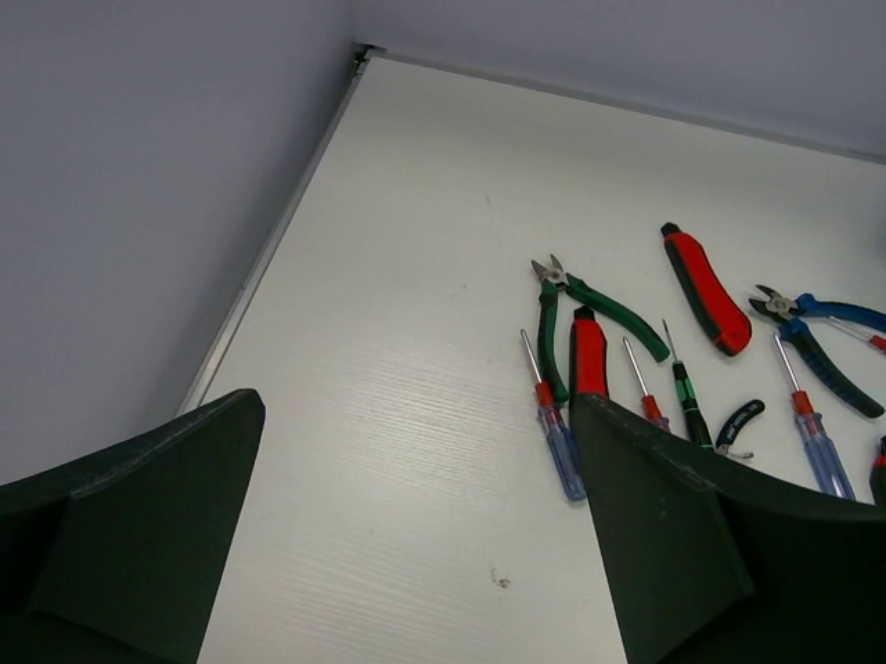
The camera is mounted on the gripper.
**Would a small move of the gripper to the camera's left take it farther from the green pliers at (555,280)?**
yes

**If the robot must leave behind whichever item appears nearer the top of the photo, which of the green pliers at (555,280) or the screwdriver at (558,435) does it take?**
the screwdriver

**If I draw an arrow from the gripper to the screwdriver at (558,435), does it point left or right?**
right

